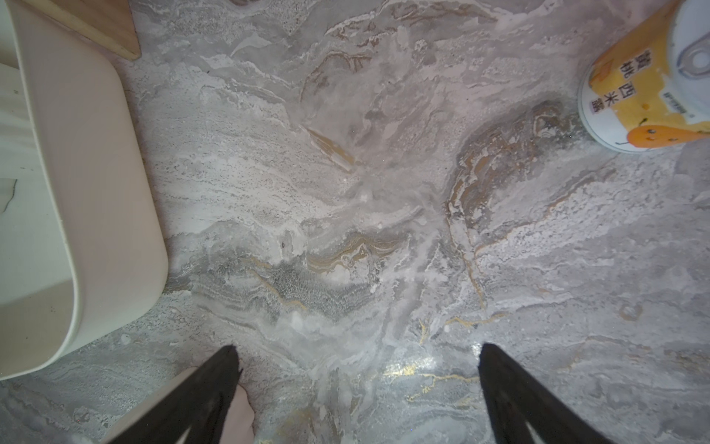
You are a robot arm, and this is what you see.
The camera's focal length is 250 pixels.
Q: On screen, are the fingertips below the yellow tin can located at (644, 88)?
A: Yes.
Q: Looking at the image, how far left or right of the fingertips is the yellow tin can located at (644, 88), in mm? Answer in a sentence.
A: Taken left-right from the claw, the yellow tin can located at (644, 88) is located 155 millimeters right.
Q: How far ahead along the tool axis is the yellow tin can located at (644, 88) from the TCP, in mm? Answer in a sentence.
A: Along where the gripper points, the separation between its tips and the yellow tin can located at (644, 88) is 88 millimeters.
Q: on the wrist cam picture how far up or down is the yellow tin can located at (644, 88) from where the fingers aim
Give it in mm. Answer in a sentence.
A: The up/down move of the end effector in its own frame that lines it up with the yellow tin can located at (644, 88) is 86 millimeters up.
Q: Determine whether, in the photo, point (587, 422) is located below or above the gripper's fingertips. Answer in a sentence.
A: Point (587, 422) appears below the gripper's fingertips in the photo.
